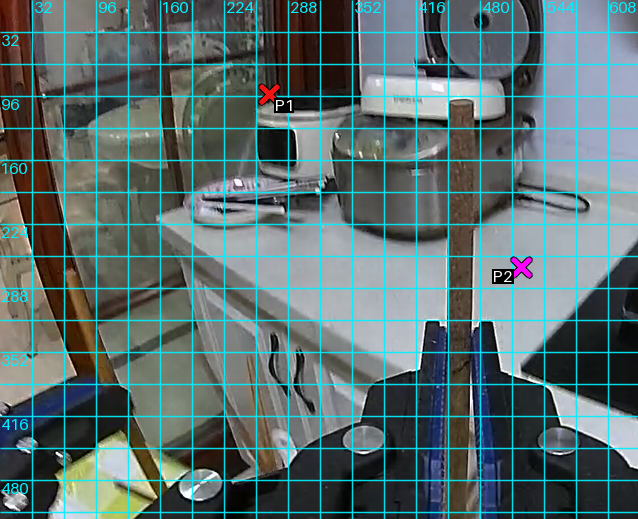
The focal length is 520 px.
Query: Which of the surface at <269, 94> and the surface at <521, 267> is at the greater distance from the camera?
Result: the surface at <269, 94>
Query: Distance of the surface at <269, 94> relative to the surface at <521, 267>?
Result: 84.3 centimetres
